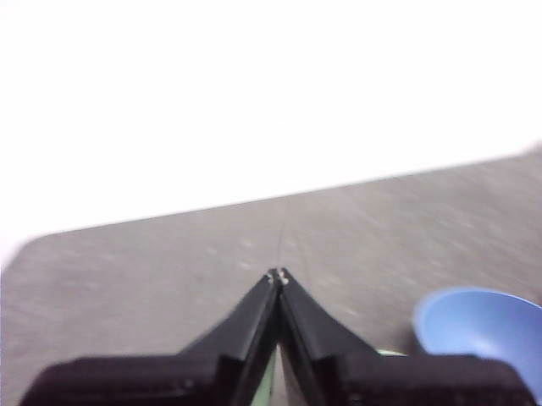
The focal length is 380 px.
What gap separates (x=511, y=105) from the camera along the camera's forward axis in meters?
0.952

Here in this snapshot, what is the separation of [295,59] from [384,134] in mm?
280

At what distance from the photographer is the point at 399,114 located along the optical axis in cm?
88.7

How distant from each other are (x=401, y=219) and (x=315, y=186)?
237 mm

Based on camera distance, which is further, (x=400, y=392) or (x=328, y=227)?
(x=328, y=227)

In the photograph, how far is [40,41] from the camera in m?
0.652

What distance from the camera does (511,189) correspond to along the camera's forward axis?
834mm

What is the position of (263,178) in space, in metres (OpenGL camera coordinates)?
(-0.031, 0.056, -0.876)

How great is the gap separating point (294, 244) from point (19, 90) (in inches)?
21.90

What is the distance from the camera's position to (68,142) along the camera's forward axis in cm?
73.7

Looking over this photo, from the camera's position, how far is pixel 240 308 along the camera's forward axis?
0.100 meters

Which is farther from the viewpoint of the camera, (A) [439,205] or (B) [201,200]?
(B) [201,200]

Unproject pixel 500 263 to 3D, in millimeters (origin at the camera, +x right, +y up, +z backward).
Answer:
(347, -93, -600)

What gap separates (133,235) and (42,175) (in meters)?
0.205

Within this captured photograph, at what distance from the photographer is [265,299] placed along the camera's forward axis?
4.13 inches

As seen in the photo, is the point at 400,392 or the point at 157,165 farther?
the point at 157,165

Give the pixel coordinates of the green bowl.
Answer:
(267,384)

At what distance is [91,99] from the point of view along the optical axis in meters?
0.714
